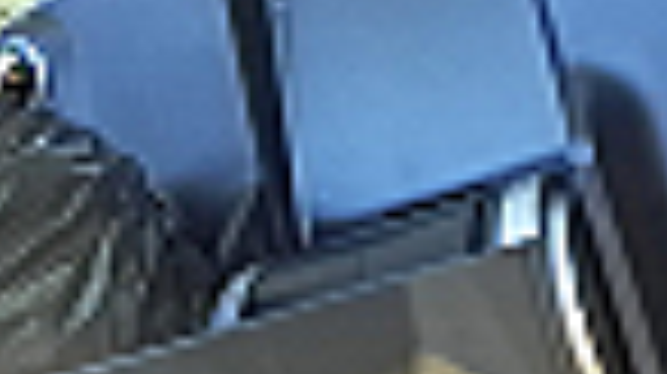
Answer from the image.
- real distance the point at (333, 22) to the point at (68, 332) (m): 0.27
- real distance the point at (169, 41) to the point at (178, 95) (m): 0.04
- real distance the point at (644, 104) to the point at (388, 259) (m): 0.15
- farther item, the point at (333, 22) vs the point at (388, 259): point at (333, 22)
- the point at (169, 41) camera range (m): 0.56
- the point at (644, 104) range from camera (m): 0.38
- the point at (68, 332) depth estimate (m): 0.35
- the point at (397, 41) observed depth (m): 0.51
